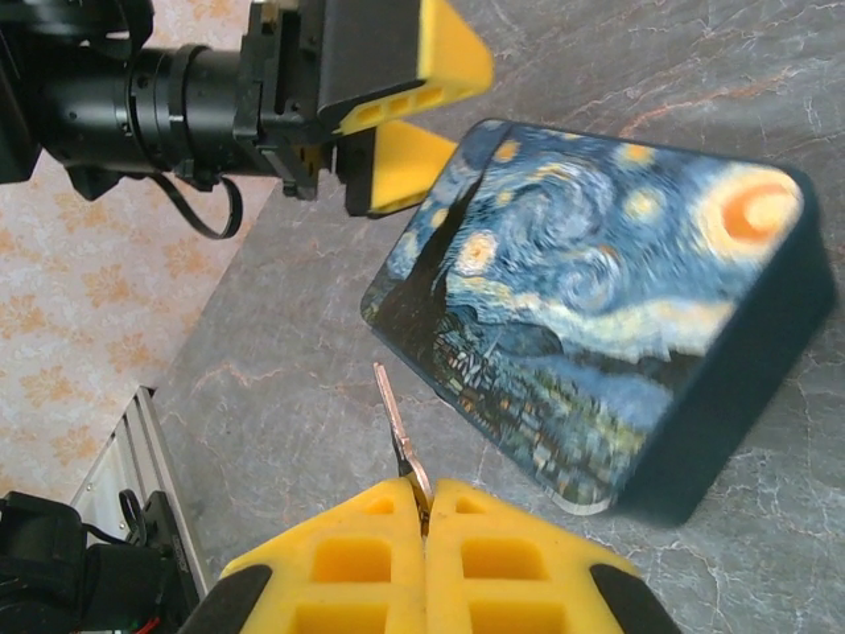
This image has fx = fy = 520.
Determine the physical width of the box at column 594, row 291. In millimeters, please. I'd put it at 128 mm.
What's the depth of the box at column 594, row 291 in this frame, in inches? Estimated at 7.4 in.
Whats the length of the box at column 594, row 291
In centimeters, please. I'd put the box at column 594, row 291 at 18.0 cm.
